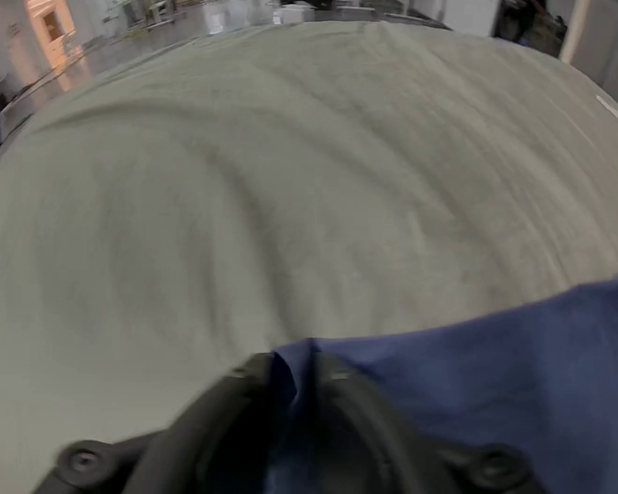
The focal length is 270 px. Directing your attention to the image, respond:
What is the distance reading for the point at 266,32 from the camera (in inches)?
14.20

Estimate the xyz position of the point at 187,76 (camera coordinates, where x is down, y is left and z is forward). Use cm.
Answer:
(-21.2, 14.8, 26.3)

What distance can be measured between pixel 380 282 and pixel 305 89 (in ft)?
0.631

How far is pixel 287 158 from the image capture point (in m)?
0.165

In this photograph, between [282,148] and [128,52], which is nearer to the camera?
[282,148]

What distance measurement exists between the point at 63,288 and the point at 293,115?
0.683ft

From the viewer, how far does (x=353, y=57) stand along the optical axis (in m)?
0.268

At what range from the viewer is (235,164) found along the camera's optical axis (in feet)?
0.540

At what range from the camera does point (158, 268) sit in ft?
0.417

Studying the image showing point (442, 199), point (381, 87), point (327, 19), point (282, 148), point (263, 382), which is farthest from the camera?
point (327, 19)

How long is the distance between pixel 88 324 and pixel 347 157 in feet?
0.608

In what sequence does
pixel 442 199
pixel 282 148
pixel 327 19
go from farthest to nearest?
pixel 327 19 > pixel 282 148 > pixel 442 199

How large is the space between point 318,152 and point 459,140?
0.113 metres

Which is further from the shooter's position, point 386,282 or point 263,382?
point 386,282

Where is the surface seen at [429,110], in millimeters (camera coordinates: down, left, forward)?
(-117, -107, 199)

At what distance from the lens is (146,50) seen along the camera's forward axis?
2.168 metres

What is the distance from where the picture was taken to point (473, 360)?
105 mm

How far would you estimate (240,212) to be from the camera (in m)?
0.144

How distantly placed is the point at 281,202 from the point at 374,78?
0.188 metres

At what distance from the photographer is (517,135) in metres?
0.189

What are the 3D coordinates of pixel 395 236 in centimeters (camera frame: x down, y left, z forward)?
(-0.5, -4.4, 13.3)

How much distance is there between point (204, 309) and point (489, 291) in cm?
14.0
